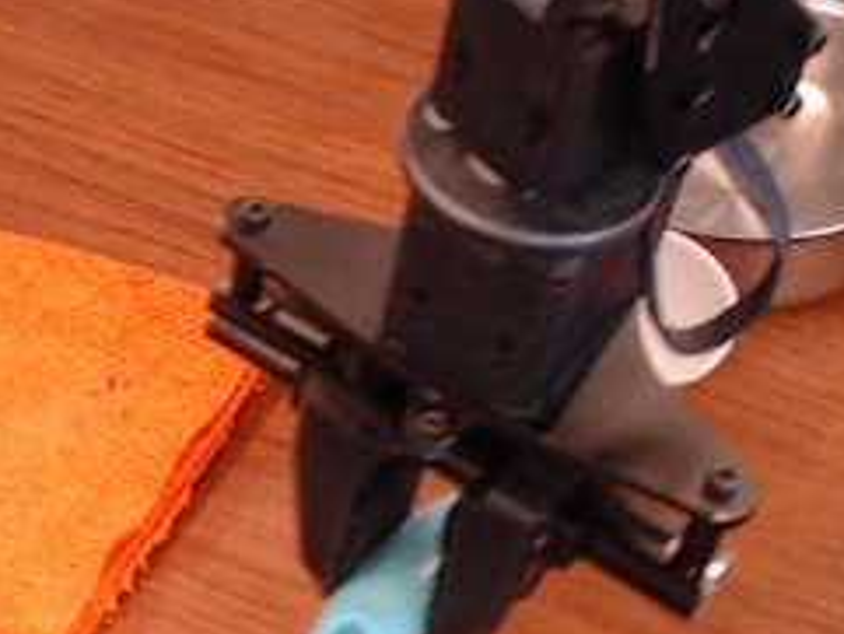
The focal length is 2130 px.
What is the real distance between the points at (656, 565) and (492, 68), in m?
0.095
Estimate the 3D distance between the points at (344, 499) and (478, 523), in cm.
2.9
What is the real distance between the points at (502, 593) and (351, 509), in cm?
3.3
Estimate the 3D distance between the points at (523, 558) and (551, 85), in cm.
9.3
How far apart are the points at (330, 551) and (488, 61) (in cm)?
11.7
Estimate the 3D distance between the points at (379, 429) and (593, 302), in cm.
4.8
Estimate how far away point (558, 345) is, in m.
0.336
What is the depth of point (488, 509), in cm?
35.2
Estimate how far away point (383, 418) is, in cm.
36.6
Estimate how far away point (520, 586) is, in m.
0.360
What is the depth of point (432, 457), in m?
0.367
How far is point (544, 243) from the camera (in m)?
0.307
